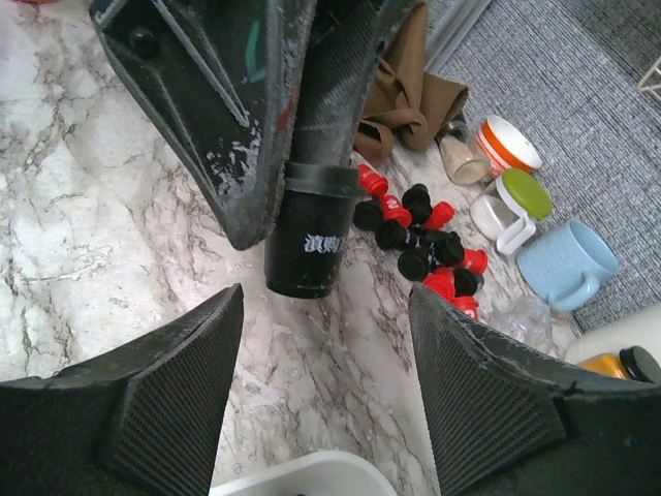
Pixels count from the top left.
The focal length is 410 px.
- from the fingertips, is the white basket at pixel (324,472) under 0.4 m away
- yes
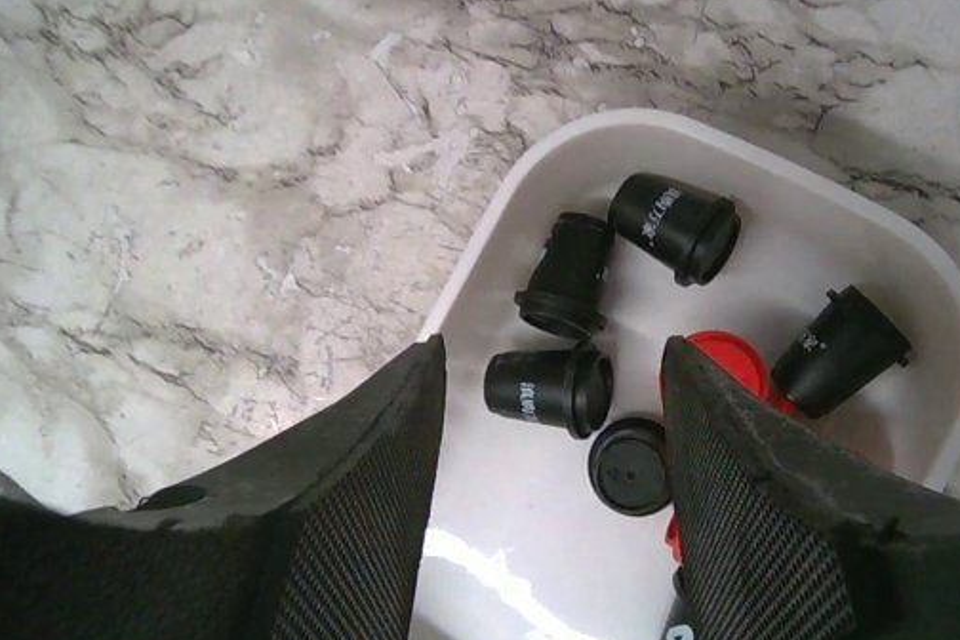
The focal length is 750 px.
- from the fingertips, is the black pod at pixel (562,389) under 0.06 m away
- no
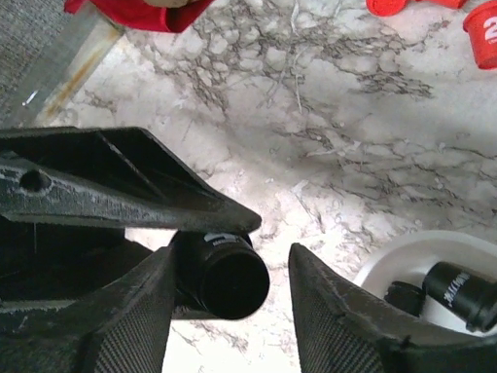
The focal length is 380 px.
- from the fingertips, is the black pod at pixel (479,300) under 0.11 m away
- no
